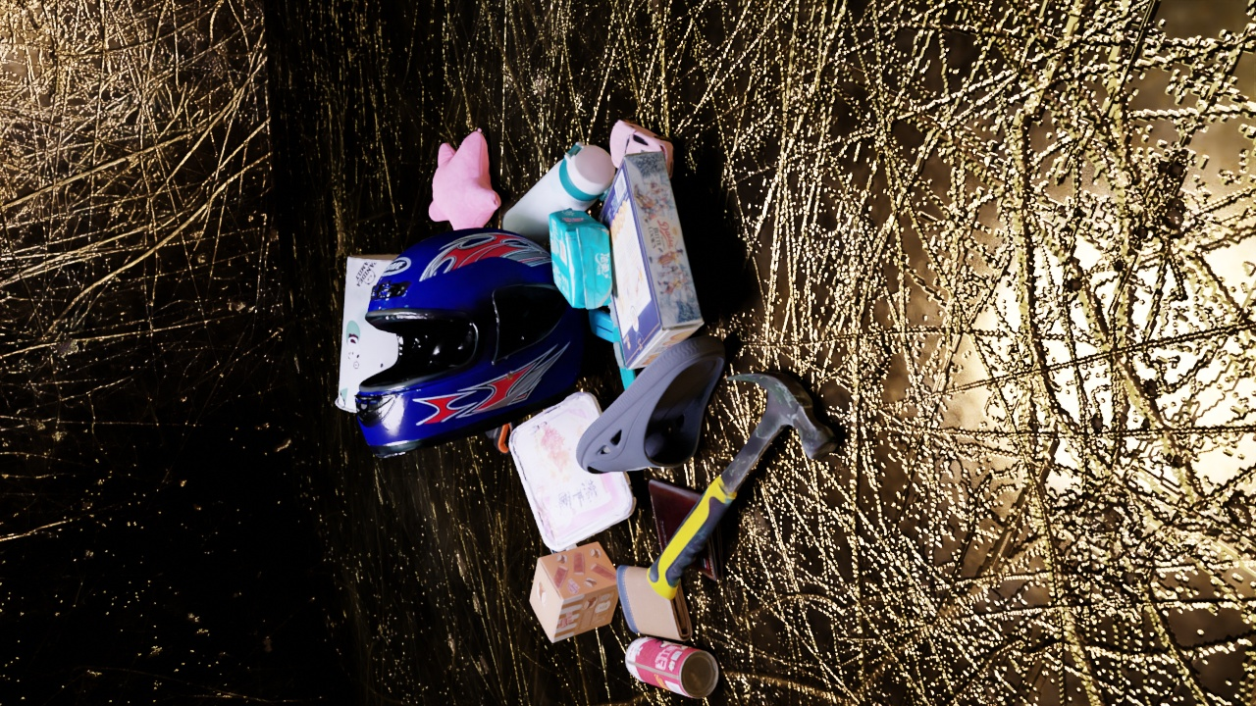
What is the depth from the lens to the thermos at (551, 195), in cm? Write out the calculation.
Opposite edges: (522, 235), (607, 151)
Real size across the view ≈ 15.0 cm
Size in pixels = √((607 - 522)² + (235 - 151)²) = 120 px
Focal length ≈ 900 px
Distance from the camera = focal length · real size / size in pixels = 900 · 15.0 / 120 = 112.5 cm
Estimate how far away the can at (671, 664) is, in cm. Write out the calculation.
Opposite edges: (625, 653), (718, 680)
Real size across the view ≈ 11.5 cm
Size in pixels = √((718 - 625)² + (680 - 653)²) = 97 px
Distance from the camera = focal length · real size / size in pixels = 900 · 11.5 / 97 = 106.7 cm
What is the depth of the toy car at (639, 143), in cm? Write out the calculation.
Opposite edges: (609, 142), (673, 154)
Real size across the view ≈ 7.1 cm
Size in pixels = √((673 - 609)² + (154 - 142)²) = 65 px
Distance from the camera = focal length · real size / size in pixels = 900 · 7.1 / 65 = 98.3 cm
